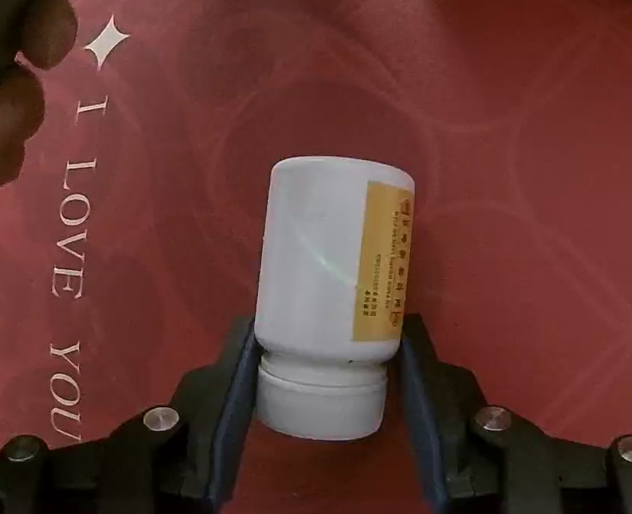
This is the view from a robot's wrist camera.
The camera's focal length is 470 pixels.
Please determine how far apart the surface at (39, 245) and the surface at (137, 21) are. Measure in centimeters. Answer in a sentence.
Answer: distance from the surface at (39, 245) to the surface at (137, 21) is roughly 10.3 centimeters
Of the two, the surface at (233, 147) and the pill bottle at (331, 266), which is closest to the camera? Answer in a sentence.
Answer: In the depth comparison of the surface at (233, 147) and the pill bottle at (331, 266), the closer one is the pill bottle at (331, 266).
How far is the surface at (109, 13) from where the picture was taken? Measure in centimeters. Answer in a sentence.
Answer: Along the camera's viewing axis, the surface at (109, 13) is 17.8 centimeters out.
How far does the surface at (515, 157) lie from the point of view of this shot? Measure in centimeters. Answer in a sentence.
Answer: Looking through the camera, the surface at (515, 157) is about 12.5 centimeters away.
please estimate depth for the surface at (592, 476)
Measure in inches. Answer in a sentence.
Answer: From the viewpoint of this photo, the surface at (592, 476) is 2.6 inches away.
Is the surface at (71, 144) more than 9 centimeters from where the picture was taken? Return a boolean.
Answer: true
